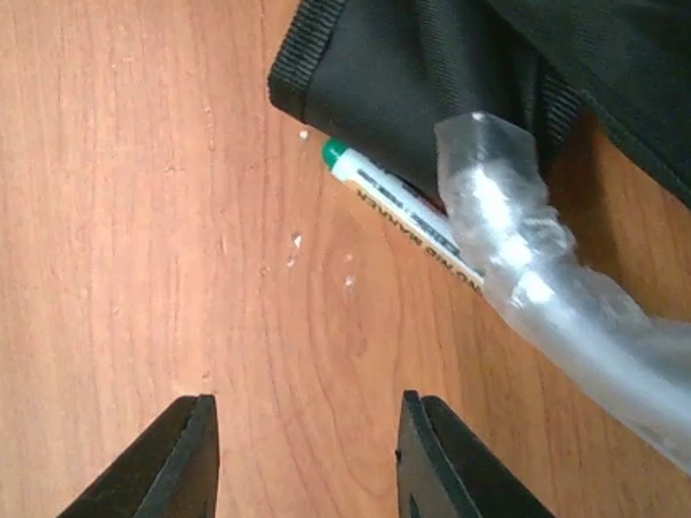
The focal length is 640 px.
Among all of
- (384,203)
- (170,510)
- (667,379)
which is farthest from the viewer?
(384,203)

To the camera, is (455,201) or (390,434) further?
(390,434)

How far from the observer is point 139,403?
0.632 ft

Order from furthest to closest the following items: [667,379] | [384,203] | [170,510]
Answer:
[384,203] > [667,379] > [170,510]

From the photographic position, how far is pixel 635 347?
12.6 centimetres

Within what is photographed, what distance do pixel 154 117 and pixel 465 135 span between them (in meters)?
0.109

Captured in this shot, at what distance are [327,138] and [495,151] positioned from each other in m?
0.072

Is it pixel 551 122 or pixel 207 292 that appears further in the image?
pixel 207 292

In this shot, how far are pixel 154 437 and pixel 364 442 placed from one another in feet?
0.389

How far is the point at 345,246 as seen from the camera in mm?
191

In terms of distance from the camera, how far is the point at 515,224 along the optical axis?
13.0cm

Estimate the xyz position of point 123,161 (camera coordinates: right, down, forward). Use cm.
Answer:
(-7.2, -3.1, 19.8)

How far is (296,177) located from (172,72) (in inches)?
2.16

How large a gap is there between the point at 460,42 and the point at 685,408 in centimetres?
8.6

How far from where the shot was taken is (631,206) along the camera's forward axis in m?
0.185

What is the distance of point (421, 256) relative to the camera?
18.9cm

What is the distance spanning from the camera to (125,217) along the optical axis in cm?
19.7

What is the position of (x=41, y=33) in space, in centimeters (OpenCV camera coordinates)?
(-10.4, -7.7, 20.4)

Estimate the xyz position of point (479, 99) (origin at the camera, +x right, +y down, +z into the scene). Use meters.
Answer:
(0.029, -0.035, 0.137)

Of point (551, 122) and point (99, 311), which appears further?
point (99, 311)

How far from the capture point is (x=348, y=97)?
16.0 centimetres

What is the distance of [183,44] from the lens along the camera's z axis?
0.199 m

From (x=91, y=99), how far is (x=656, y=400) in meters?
0.179
